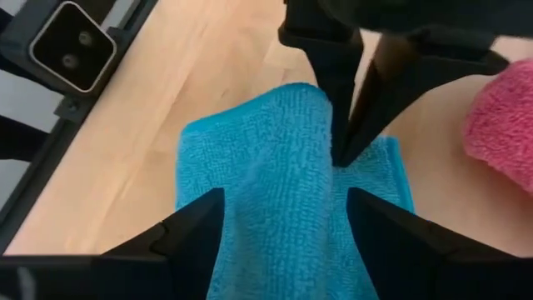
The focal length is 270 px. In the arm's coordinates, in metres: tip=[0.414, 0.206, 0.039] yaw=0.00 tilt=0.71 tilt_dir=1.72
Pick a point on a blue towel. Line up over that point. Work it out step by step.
Blue towel: at (254, 150)
Spot straight below the gripper: (290, 197)
Error right in the image: about -0.015 m
Error up in the image: about 0.019 m
Image right, in the arm's axes = (cos(yaw), sin(yaw)) = (cos(0.00), sin(0.00)) = (1.000, 0.000)
Image up, in the arm's axes = (-sin(yaw), cos(yaw)) = (0.000, 1.000)
Move = error right * image right + error up * image up = -0.015 * (1.000, 0.000) + 0.019 * (0.000, 1.000) = (-0.015, 0.019) m
Goal = tip + move = (0.414, 0.206) + (-0.015, 0.019) = (0.399, 0.225) m
Length of the move = sqrt((-0.015)^2 + 0.019^2) = 0.024 m
Lined up before moving (within 0.02 m)? 0.024 >= 0.02, so no
